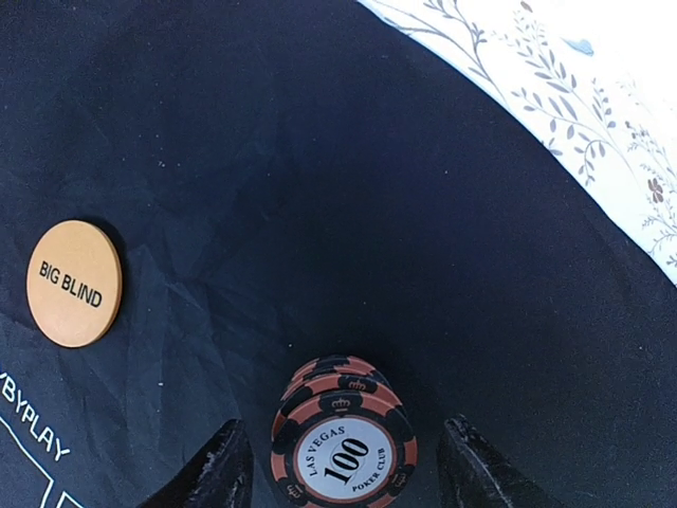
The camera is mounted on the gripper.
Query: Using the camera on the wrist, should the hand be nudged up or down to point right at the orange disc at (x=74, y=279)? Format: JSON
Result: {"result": "up"}
